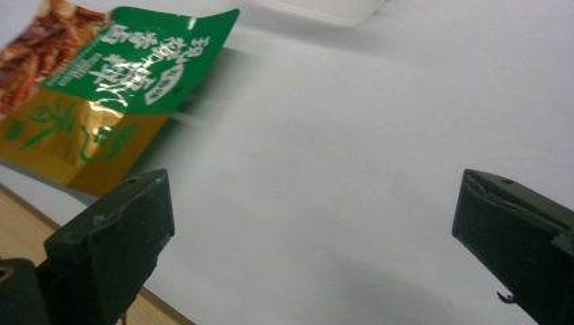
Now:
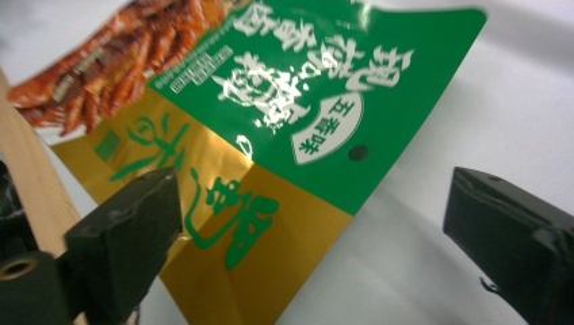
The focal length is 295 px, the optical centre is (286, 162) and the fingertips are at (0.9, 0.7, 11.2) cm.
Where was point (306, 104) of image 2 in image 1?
[153, 77]
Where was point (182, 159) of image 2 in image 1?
[73, 122]
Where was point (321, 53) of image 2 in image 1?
[160, 47]
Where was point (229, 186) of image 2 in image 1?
[108, 129]
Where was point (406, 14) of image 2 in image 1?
[211, 17]
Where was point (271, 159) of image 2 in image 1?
[133, 108]
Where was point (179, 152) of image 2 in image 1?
[71, 119]
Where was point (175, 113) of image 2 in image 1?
[64, 97]
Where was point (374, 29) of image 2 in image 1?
[192, 29]
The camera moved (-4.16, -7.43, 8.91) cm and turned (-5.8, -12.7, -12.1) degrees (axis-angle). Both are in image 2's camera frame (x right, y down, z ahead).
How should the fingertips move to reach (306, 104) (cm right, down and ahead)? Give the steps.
Match in image 1: (153, 77)
Lens distortion: small
Without the rotation = (153, 77) rotated by (5.8, 12.7, 12.1) degrees = (244, 31)
Parallax in y = 31 − 104 = -73 px
Pixels from centre = 31 − 162 = -131 px
Depth = (focal length × move down − pixels from centre × move ahead) ÷ parallax = (295 × (-7.43) − (-131) × 8.91) ÷ (-73) = (-2191.85 − (-1167.21)) ÷ (-73) = -1024.64 ÷ (-73) = 14.0 cm
Right of the camera = (x − centre x) × depth ÷ focal length = (306 − 286) × 14.0 ÷ 295 = 0.9 cm
Down from the camera = (y − centre y) × depth ÷ focal length = (104 − 162) × 14.0 ÷ 295 = -2.8 cm
From the fingertips = (right, down, depth) − fingertips = (0.9, -2.8, 14.0) − (0.9, 0.7, 11.2) = (0.0, -3.5, 2.8) cm
If I closed now, would that point be between the fingertips? no
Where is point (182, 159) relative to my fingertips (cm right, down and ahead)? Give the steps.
Match in image 1: (73, 122)
Lens distortion: small
Without the rotation = (73, 122) rotated by (5.8, 12.7, 12.1) degrees = (170, 64)
Parallax in y = 64 − 159 = -95 px
Pixels from centre = 64 − 162 = -98 px
Depth = (focal length × move down − pixels from centre × move ahead) ÷ parallax = (295 × (-7.43) − (-98) × 8.91) ÷ (-95) = (-2191.85 − (-873.18)) ÷ (-95) = -1318.67 ÷ (-95) = 13.9 cm
Right of the camera = (x − centre x) × depth ÷ focal length = (182 − 286) × 13.9 ÷ 295 = -4.9 cm
Down from the camera = (y − centre y) × depth ÷ focal length = (159 − 162) × 13.9 ÷ 295 = -0.1 cm
From the fingertips = (right, down, depth) − fingertips = (-4.9, -0.1, 13.9) − (0.9, 0.7, 11.2) = (-5.8, -0.8, 2.7) cm
If I closed now, would that point be between the fingertips? no
